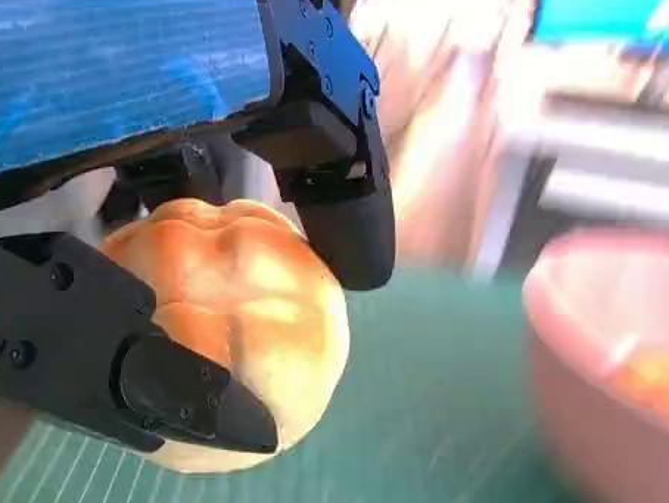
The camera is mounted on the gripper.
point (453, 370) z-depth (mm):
372
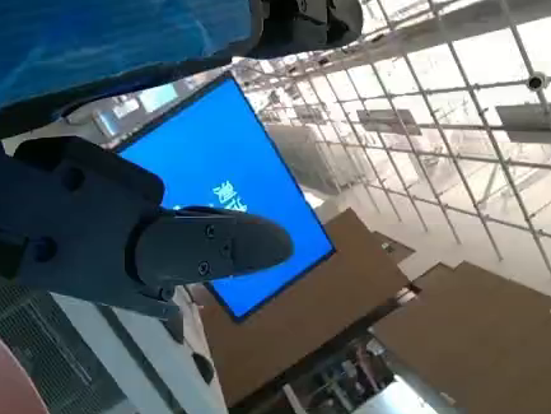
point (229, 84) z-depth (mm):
1028
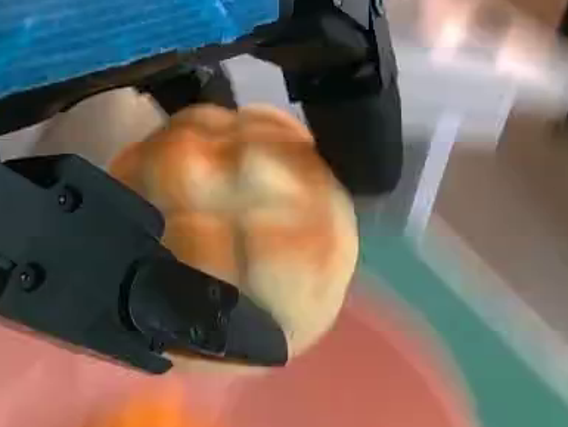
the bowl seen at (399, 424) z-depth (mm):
240
